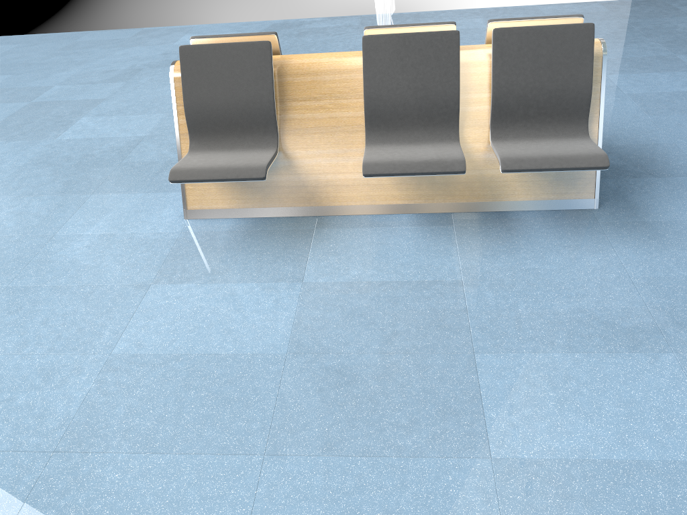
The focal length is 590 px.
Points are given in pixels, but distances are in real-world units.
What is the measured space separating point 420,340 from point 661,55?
4509 mm

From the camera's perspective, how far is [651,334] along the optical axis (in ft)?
7.65

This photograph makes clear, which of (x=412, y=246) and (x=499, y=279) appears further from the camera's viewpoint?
(x=412, y=246)

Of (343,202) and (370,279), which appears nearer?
(370,279)

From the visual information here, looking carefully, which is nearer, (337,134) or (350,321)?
(350,321)

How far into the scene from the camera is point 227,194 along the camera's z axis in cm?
334

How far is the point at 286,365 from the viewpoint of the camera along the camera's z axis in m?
2.33

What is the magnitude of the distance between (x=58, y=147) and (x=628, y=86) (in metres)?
4.49

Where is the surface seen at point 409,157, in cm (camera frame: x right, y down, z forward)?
(32, -49, 290)

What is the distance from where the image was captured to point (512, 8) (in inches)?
295

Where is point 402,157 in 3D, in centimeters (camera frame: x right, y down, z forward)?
(29, -49, 291)

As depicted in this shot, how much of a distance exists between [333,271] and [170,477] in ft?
4.05

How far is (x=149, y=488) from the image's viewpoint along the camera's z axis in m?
1.90

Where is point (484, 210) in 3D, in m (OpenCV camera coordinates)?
(0.76, -0.25, 3.23)

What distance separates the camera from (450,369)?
2245mm

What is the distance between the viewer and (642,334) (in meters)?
2.33

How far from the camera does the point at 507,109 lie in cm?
305

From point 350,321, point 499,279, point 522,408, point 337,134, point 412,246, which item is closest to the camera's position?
point 522,408

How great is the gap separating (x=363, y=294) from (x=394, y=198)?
78 centimetres

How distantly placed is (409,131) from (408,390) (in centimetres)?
150

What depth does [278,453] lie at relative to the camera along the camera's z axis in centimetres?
197

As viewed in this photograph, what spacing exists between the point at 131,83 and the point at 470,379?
4938mm

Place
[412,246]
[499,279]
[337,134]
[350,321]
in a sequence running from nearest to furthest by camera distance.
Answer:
1. [350,321]
2. [499,279]
3. [412,246]
4. [337,134]
